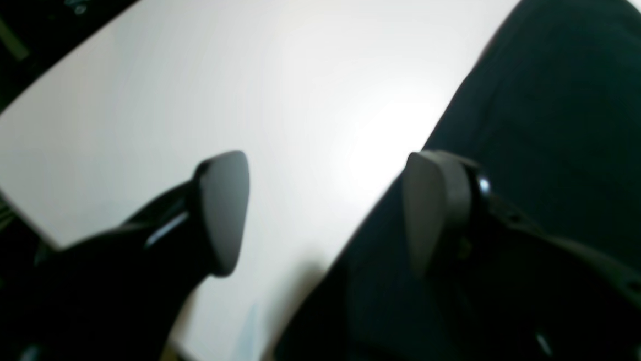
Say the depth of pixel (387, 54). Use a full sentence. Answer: In camera coordinates, pixel (387, 54) has a depth of 8.7 in.
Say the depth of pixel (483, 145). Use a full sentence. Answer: In camera coordinates, pixel (483, 145) has a depth of 7.7 in.
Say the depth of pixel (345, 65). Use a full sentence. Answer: In camera coordinates, pixel (345, 65) has a depth of 8.5 in.
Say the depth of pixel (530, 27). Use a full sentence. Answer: In camera coordinates, pixel (530, 27) has a depth of 9.4 in.
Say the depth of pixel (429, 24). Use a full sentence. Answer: In camera coordinates, pixel (429, 24) has a depth of 9.2 in.
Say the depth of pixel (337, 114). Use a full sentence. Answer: In camera coordinates, pixel (337, 114) has a depth of 7.9 in.
